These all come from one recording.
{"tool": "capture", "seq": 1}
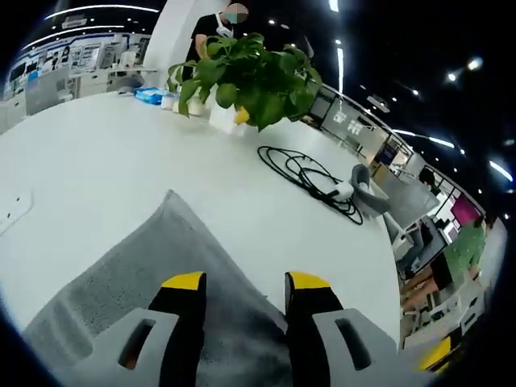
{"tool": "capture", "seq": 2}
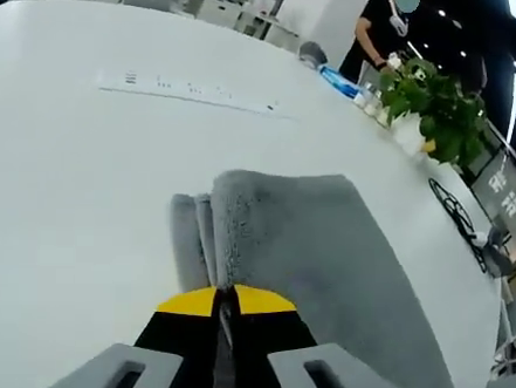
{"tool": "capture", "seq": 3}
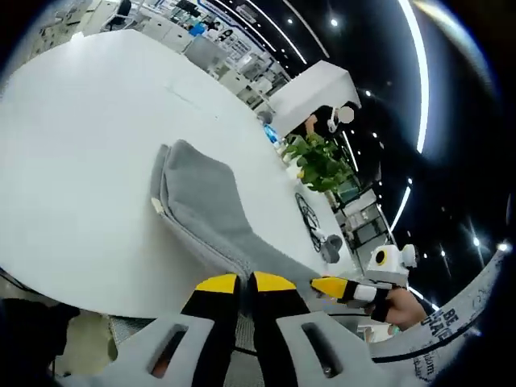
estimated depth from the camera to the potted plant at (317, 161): 811 mm
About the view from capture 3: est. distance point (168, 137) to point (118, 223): 205 mm
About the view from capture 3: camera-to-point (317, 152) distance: 803 mm
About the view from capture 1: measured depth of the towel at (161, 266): 134 mm
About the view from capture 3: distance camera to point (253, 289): 95 mm
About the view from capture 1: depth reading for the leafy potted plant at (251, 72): 299 mm
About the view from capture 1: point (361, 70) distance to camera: 2875 mm
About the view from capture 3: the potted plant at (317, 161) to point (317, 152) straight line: 50 mm
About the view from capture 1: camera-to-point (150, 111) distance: 373 mm
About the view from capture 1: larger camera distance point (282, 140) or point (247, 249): point (282, 140)
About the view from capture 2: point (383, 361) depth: 130 mm
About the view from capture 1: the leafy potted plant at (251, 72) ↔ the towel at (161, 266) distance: 380 mm
